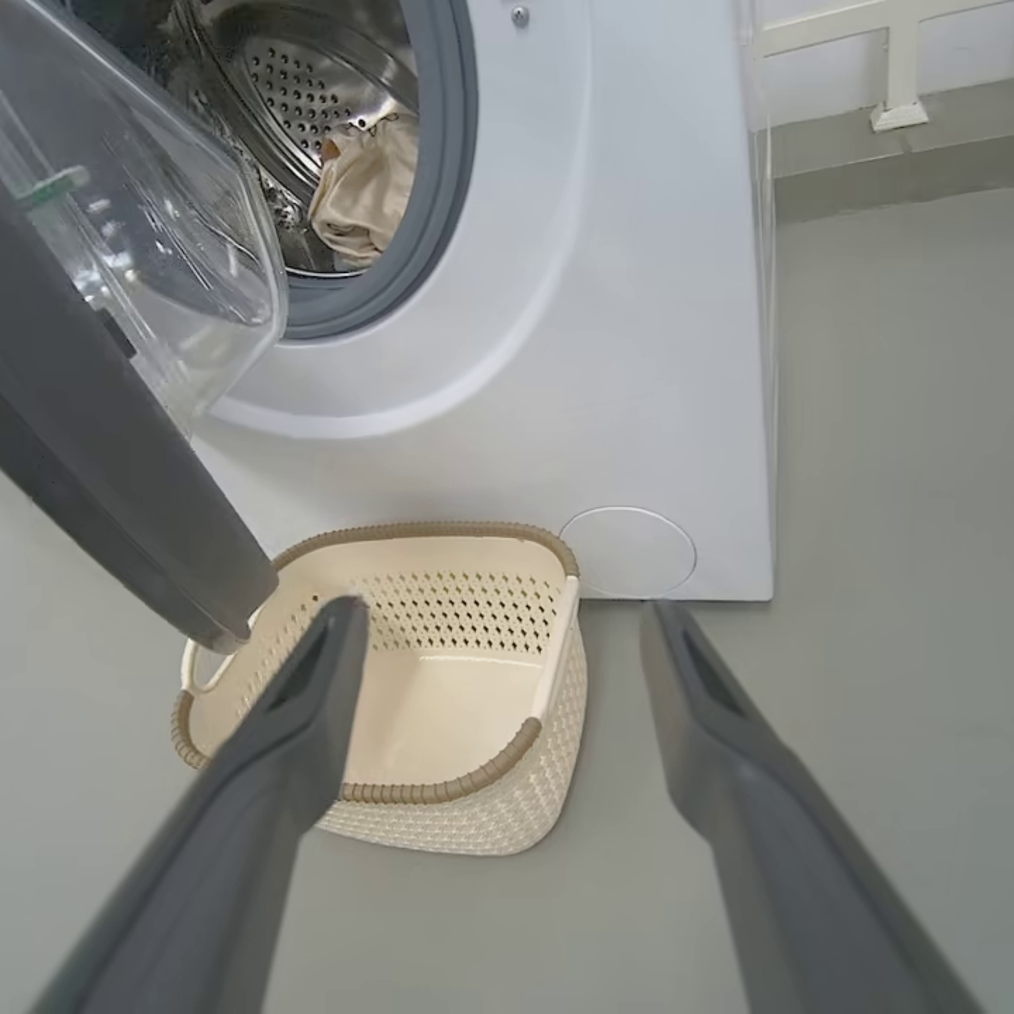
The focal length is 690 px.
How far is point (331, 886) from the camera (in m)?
0.47
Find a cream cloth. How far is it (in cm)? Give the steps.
Location: (366, 157)
Opposite edges: (348, 261), (375, 125)
Apparent span = sqrt((375 - 348)^2 + (261 - 125)^2) = 139 px
Real span: about 9.7 cm
Depth = focal length * real span / apparent span = 690 * 9.7 / 139 = 48.2 cm
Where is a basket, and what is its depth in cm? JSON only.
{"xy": [466, 730], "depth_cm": 54.0}
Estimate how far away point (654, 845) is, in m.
0.42
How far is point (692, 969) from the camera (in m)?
0.37
